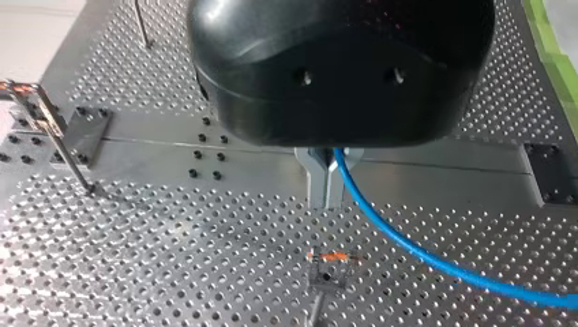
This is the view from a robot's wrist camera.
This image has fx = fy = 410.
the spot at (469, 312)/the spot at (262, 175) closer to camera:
spot at (469, 312)
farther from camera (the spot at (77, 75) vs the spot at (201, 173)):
spot at (77, 75)
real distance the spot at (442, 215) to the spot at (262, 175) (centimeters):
23.2
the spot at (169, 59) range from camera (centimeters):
65.6
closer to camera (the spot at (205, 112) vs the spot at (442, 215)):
spot at (442, 215)
